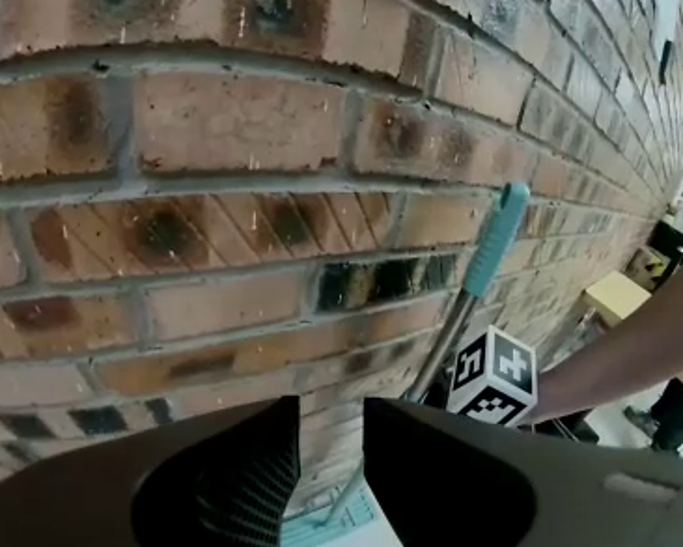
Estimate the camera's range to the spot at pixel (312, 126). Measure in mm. 148 mm
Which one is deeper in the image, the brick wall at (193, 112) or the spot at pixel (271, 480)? The brick wall at (193, 112)
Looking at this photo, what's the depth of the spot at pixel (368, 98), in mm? 152 mm
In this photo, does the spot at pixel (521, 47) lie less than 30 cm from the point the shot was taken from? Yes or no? Yes
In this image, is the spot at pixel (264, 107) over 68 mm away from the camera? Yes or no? Yes
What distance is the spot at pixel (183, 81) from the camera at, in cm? 10.5 cm
